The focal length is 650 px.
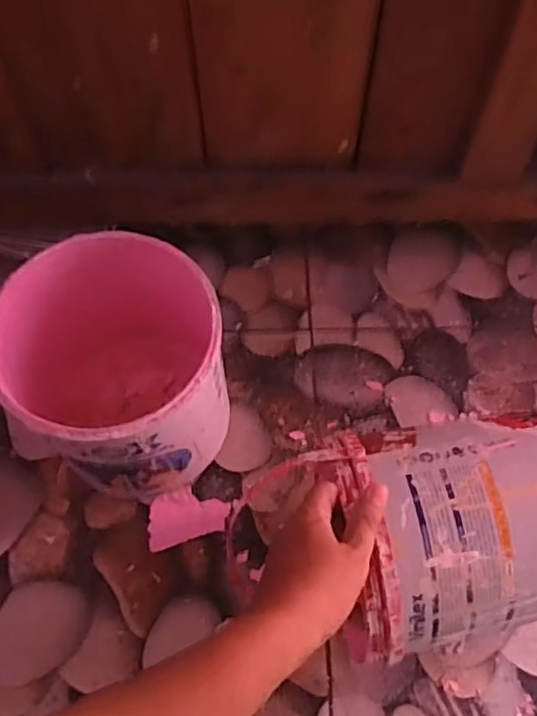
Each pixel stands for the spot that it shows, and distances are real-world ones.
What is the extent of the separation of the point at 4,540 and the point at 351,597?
37.8cm

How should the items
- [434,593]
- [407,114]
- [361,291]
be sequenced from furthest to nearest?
[361,291] > [407,114] > [434,593]

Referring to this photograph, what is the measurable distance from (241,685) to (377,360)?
430 mm

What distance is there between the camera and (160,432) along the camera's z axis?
1.672ft

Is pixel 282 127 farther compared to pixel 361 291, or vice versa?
pixel 361 291

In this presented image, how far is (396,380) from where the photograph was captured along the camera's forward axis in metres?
0.69

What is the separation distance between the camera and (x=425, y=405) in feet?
2.22

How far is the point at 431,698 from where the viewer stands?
0.55 m

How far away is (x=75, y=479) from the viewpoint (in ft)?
2.10

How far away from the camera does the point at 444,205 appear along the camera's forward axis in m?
0.64

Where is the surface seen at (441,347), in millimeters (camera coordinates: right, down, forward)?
(192, -12, 711)

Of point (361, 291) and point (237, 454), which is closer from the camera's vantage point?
point (237, 454)

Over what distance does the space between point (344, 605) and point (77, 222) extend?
1.526ft

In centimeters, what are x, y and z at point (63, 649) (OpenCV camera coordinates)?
(-18.4, 26.2, 57.6)

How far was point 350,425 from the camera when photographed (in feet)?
2.19

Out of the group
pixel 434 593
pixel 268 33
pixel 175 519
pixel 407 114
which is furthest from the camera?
pixel 175 519

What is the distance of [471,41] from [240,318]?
1.151 feet

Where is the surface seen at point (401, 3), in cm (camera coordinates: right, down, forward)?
(9.7, -25.6, 48.0)

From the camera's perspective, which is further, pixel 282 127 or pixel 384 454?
pixel 282 127

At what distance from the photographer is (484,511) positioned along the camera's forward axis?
0.46 m

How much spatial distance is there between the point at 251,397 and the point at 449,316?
0.788 ft

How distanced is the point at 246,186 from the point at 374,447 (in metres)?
0.29

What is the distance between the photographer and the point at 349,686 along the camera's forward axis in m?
0.56
